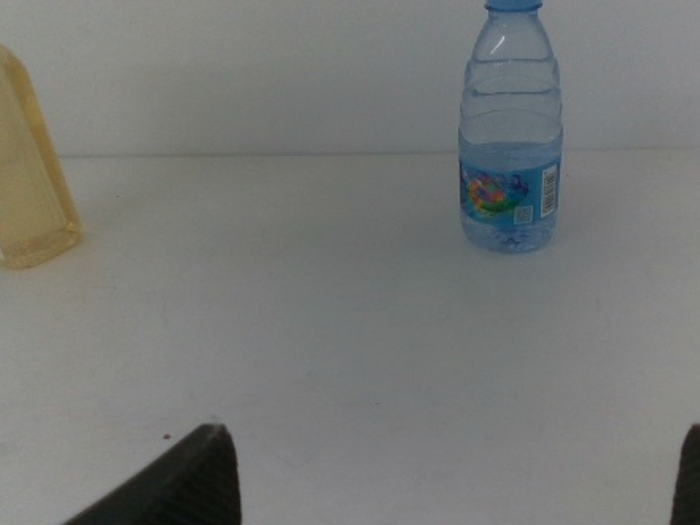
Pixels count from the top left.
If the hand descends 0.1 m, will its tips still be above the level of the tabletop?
yes

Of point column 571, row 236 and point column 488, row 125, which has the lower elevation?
point column 571, row 236

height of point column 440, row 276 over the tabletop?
0.000 m

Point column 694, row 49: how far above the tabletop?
0.082 m

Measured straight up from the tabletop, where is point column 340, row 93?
0.054 m

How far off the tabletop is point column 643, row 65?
0.071 m

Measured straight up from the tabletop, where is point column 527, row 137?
0.079 m

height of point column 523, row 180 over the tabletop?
0.055 m

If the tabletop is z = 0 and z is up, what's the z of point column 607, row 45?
0.087 m

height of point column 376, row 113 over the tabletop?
0.036 m

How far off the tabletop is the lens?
0.239 m

